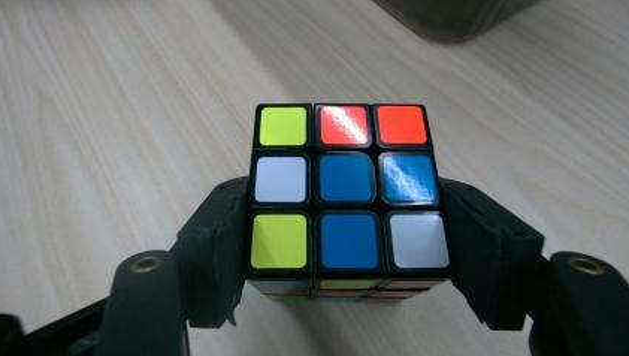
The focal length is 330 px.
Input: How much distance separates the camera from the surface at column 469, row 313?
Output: 13.1 cm.
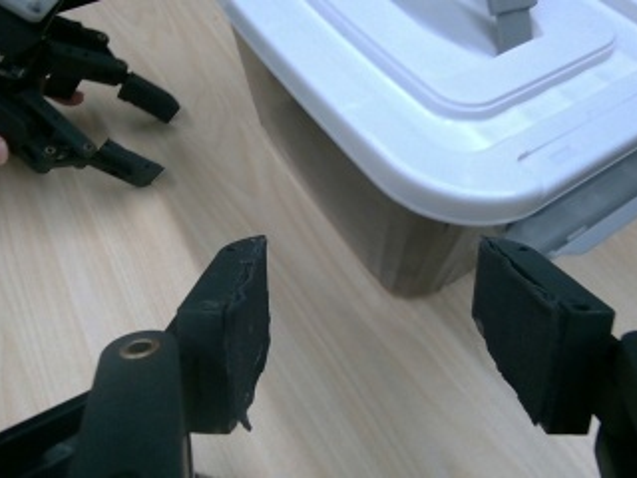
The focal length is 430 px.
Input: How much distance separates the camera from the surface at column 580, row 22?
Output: 18.4 cm.
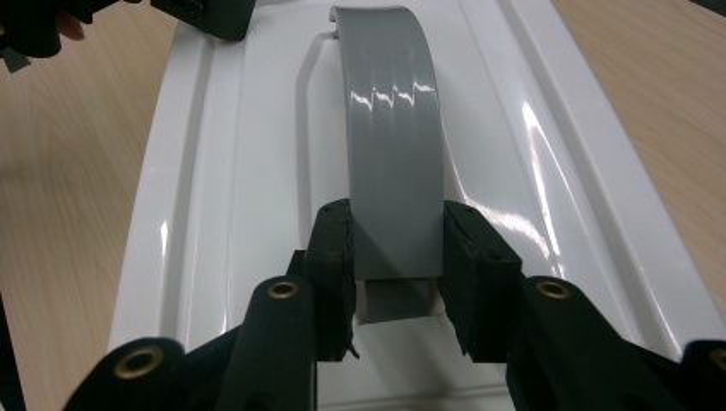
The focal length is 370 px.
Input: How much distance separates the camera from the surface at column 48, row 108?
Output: 35.7 cm.
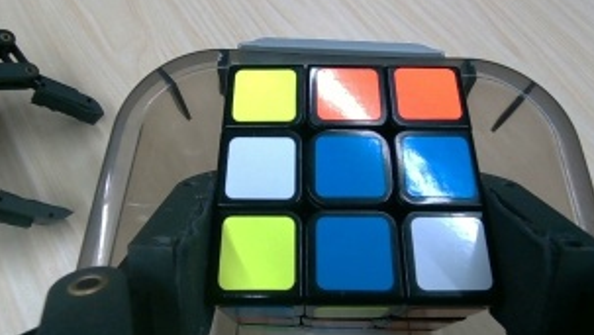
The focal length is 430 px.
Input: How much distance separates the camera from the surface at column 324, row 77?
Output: 10.2 cm.
